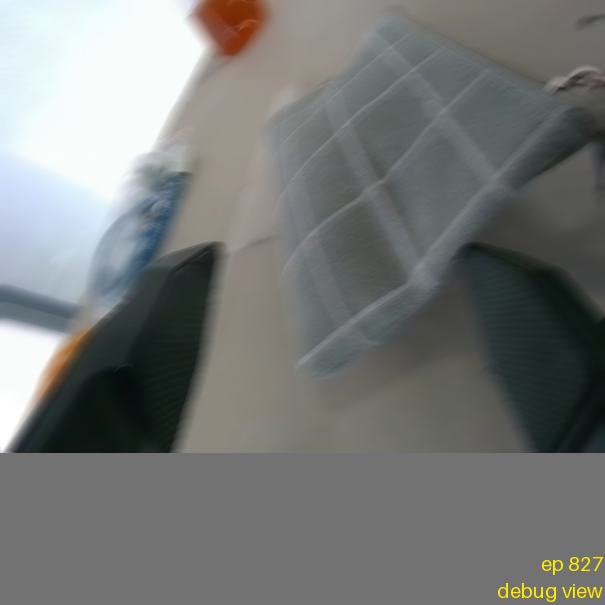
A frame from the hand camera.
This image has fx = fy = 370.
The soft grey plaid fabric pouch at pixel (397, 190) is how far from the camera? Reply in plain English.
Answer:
Depth: 12.9 cm.
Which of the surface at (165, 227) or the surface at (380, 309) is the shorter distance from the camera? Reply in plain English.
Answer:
That would be the surface at (380, 309).
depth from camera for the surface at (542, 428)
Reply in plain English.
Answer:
6.8 cm, roughly.
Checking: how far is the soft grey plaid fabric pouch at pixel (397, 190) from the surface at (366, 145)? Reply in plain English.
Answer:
About 3.6 cm.
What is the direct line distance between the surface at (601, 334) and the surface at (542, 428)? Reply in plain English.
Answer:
Estimated: 2.1 cm.
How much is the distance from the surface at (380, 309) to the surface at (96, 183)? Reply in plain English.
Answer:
I get 85.5 cm.
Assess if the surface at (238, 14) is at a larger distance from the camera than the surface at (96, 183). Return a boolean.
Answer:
false
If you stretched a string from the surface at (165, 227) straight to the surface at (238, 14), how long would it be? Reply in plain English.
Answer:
Close to 35.0 cm.
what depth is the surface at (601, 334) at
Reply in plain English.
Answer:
It's 6.1 cm away.
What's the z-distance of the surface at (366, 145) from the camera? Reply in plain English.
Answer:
The depth is 15.7 cm.
